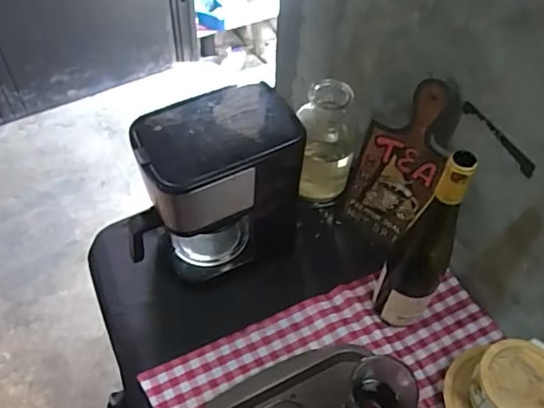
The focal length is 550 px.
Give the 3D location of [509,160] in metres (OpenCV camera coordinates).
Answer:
(0.290, -0.053, 0.673)

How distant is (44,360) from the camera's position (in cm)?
149.0

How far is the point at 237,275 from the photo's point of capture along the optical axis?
0.83 meters

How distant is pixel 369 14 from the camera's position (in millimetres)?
872

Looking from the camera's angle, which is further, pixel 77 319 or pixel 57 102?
pixel 57 102

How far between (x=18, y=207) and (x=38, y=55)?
548 mm

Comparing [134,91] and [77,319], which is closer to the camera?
[77,319]

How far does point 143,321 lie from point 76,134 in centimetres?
141.6

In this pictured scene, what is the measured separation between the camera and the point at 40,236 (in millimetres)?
1757

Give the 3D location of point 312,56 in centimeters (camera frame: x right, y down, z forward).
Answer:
(7.8, -28.6, 106.8)

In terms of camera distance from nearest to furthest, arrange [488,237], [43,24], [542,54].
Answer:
[542,54] < [488,237] < [43,24]

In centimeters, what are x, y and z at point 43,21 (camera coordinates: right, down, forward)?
(-77.2, -61.6, 185.9)

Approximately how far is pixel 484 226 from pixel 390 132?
0.18m

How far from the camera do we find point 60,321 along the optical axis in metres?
1.55

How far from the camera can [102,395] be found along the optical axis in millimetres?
1435

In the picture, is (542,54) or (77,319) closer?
(542,54)

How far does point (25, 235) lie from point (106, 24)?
0.82m

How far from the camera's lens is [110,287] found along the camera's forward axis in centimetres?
82.7

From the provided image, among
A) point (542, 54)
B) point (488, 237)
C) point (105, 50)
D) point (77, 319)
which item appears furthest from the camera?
point (105, 50)

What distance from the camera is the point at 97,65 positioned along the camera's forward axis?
2094 mm

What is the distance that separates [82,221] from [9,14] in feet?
2.32

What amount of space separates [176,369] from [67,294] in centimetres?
98.4

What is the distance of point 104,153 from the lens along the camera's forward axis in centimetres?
200.0
